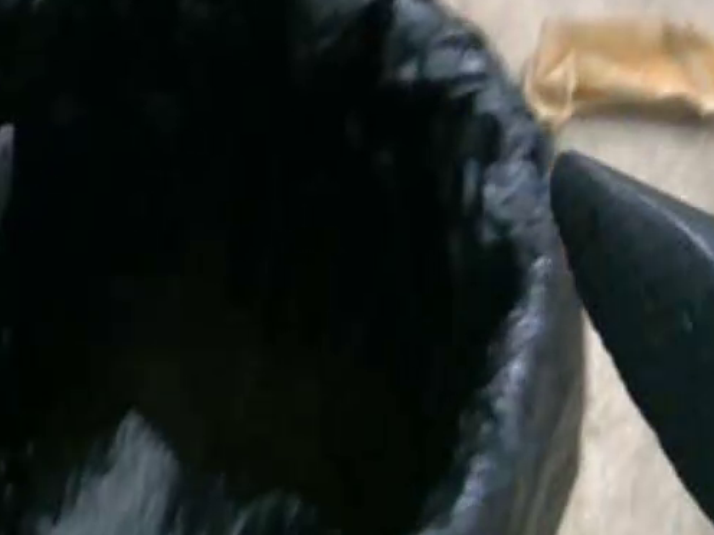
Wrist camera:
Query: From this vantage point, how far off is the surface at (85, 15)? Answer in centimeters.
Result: Around 28.6 centimeters
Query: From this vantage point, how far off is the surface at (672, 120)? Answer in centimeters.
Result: Around 69.5 centimeters
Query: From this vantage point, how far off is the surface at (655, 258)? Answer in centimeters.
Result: Around 11.6 centimeters
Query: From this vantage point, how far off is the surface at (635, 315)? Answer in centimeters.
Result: Around 12.1 centimeters
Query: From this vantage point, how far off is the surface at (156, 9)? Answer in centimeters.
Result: Around 29.6 centimeters
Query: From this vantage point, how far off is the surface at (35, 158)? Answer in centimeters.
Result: Around 30.5 centimeters
